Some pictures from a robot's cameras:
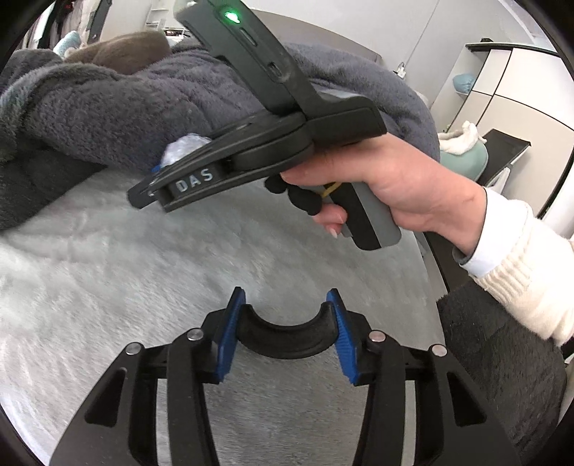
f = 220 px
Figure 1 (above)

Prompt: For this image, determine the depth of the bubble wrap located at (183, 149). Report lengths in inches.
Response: 5.2 inches

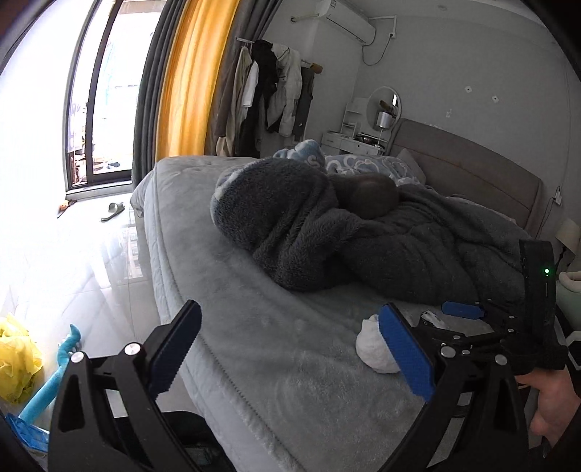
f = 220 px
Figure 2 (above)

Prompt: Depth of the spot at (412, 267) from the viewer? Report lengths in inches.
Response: 13.2 inches

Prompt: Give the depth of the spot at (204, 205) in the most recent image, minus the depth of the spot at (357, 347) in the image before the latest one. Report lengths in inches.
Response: 17.4 inches

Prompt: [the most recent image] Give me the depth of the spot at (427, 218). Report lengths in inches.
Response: 18.1 inches

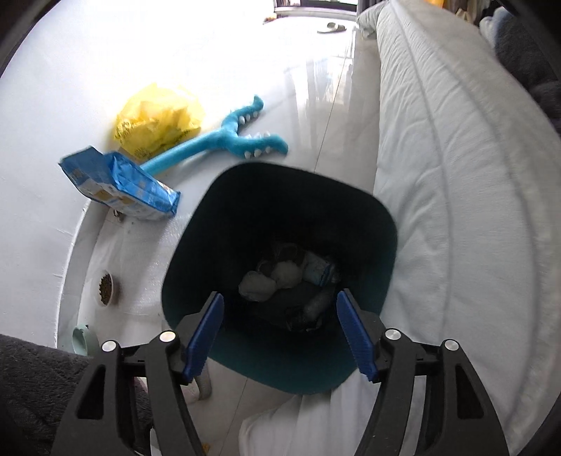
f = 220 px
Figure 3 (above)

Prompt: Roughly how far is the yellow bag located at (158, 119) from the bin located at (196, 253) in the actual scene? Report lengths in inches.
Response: 22.5 inches

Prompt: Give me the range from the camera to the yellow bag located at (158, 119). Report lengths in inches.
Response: 21.3 inches

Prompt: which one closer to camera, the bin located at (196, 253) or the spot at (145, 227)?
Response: the bin located at (196, 253)

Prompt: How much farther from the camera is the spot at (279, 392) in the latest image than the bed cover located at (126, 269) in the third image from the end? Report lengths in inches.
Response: 11.0 inches

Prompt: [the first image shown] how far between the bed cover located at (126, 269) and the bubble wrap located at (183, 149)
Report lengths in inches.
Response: 3.5 inches

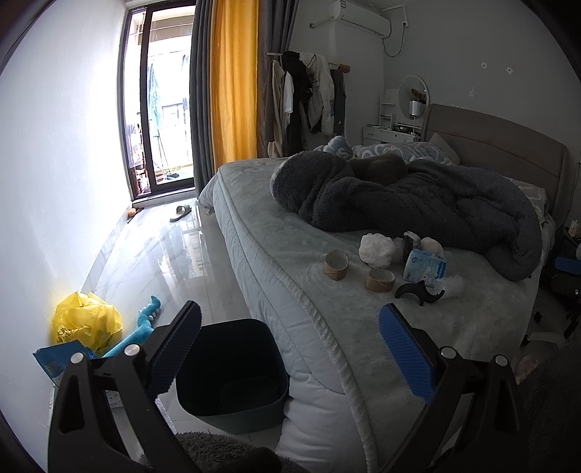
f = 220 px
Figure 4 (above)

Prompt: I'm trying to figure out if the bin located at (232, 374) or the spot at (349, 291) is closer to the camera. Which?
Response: the spot at (349, 291)

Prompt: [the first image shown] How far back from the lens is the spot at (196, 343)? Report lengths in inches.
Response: 2.7 inches

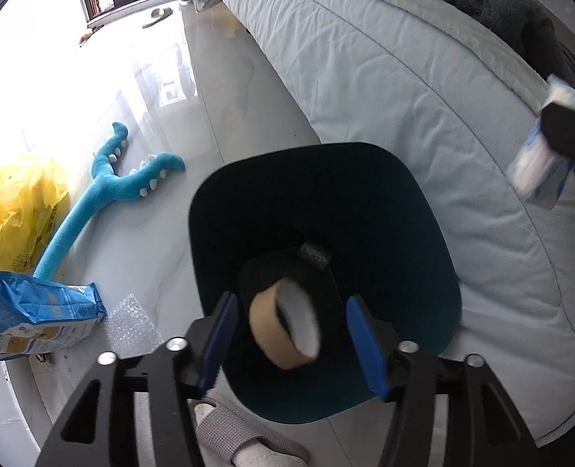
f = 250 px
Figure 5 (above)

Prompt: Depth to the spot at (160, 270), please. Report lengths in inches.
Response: 16.8 inches

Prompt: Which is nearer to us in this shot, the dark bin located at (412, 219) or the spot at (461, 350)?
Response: the spot at (461, 350)

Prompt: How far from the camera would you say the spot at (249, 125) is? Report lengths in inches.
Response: 22.7 inches

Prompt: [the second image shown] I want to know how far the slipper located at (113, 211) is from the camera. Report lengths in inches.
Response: 47.0 inches

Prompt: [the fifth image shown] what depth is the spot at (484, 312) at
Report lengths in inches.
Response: 6.2 inches

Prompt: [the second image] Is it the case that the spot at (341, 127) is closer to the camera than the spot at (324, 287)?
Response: no

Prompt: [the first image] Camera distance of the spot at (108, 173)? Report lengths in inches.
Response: 6.9 inches

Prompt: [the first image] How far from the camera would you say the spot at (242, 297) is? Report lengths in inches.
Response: 4.5 inches

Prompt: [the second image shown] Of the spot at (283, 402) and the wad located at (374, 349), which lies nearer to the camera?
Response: the spot at (283, 402)

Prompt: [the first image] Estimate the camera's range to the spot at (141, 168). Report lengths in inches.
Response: 7.0 inches

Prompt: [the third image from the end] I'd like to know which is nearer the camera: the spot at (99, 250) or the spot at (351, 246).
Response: the spot at (351, 246)

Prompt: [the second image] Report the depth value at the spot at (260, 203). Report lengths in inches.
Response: 12.6 inches

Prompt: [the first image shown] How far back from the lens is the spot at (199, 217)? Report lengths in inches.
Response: 6.9 inches

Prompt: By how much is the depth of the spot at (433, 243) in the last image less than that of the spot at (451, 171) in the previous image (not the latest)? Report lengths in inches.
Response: 11.9 inches

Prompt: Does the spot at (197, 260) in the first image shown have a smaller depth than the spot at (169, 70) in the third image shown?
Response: yes

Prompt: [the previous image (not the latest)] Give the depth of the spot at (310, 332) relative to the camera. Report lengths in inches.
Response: 11.7 inches

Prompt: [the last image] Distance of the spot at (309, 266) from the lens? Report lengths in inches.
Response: 17.4 inches

